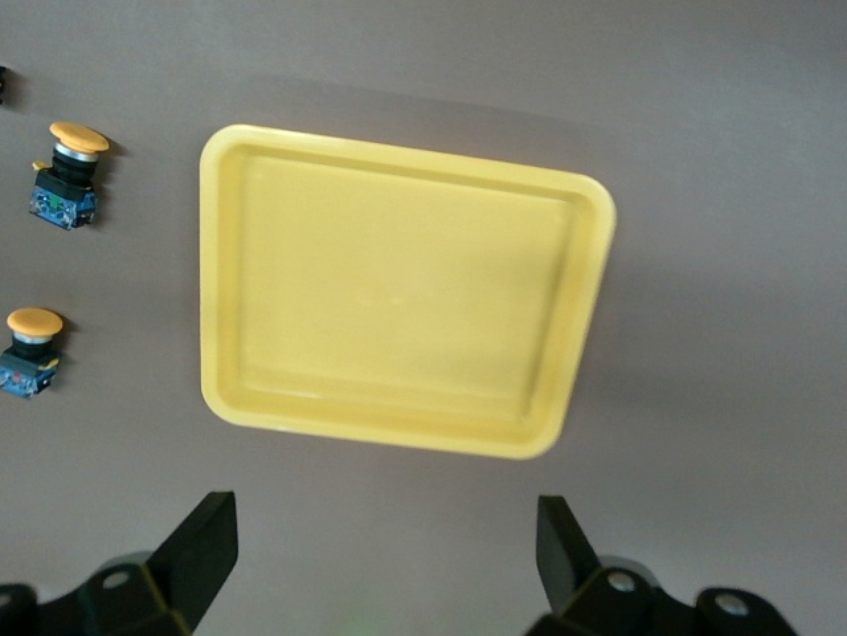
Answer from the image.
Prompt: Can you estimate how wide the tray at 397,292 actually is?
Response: 33.6 centimetres

